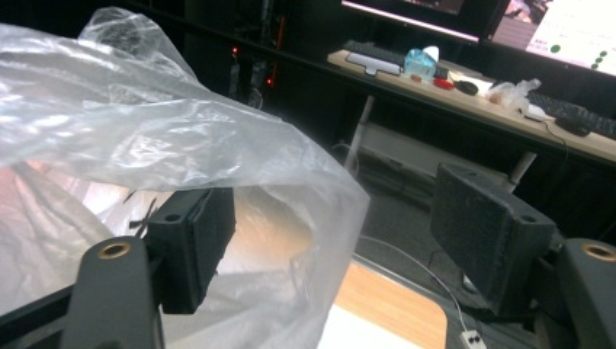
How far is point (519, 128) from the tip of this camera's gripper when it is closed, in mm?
1042

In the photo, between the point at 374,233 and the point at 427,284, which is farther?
the point at 374,233

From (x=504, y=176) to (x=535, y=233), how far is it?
1.607 meters

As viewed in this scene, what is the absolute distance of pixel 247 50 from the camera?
3.508 ft

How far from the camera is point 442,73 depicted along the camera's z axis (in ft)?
3.874

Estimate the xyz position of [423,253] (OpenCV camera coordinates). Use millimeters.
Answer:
(548, 376, 1490)

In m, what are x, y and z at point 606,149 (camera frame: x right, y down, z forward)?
(0.859, -0.072, 0.902)

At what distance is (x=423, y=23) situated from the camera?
1.293 metres

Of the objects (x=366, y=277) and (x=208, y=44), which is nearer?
(x=366, y=277)

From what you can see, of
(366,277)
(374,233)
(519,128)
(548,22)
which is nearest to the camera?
(366,277)

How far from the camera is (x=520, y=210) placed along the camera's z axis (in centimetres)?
7.3

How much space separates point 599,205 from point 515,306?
6.917 feet

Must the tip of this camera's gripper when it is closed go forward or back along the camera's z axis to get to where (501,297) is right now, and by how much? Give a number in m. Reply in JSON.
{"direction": "back", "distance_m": 0.038}

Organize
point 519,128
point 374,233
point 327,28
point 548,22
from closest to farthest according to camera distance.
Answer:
point 519,128, point 548,22, point 374,233, point 327,28

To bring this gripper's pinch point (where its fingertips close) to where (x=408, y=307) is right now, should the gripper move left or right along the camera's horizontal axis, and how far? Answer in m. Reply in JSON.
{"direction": "right", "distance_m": 0.131}

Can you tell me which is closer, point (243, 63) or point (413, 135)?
point (413, 135)

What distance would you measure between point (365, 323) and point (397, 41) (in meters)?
1.393

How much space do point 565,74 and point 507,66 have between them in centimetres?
20.5

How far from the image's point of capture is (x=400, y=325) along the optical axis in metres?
0.408

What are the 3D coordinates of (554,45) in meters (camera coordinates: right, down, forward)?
(0.927, -0.482, 1.178)

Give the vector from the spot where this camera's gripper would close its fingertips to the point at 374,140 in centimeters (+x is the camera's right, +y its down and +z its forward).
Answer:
(33.6, -18.2, 152.5)

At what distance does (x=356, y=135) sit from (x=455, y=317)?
916mm

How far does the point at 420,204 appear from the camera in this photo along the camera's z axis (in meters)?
1.799

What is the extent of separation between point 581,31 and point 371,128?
0.866 metres

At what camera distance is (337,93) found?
166.3 centimetres

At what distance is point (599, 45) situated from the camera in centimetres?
112.8

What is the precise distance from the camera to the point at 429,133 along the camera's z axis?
1540 millimetres
